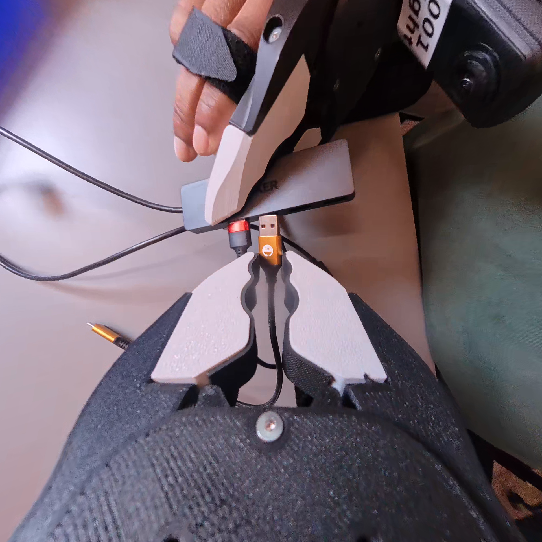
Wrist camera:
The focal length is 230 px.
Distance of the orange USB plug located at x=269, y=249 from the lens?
13.9 centimeters
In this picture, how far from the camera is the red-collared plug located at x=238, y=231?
14.0 centimeters
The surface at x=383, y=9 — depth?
11.3 centimeters
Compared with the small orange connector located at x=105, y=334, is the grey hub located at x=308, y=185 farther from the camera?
no
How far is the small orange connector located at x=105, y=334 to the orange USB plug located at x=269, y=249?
16.2 centimeters
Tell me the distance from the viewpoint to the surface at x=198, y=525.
3.8 centimeters
